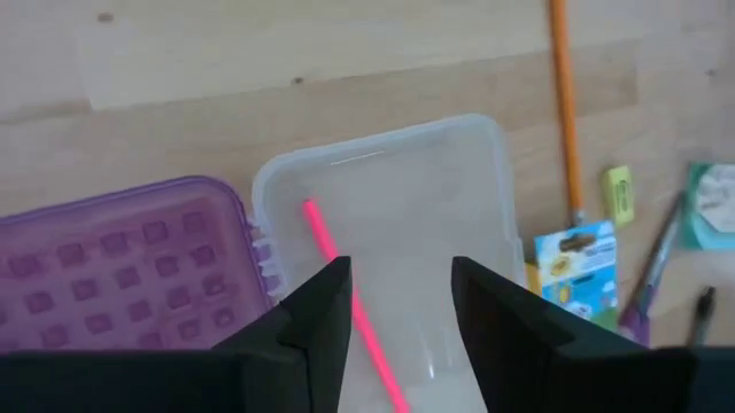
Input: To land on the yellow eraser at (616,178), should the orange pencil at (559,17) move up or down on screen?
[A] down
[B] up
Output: [A]
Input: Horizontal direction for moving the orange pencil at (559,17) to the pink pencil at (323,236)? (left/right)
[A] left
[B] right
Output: [A]
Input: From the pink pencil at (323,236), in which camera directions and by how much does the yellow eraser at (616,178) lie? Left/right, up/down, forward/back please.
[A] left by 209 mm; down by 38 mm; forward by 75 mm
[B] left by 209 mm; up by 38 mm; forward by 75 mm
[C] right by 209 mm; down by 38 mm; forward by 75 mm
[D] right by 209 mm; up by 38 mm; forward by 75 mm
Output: [D]
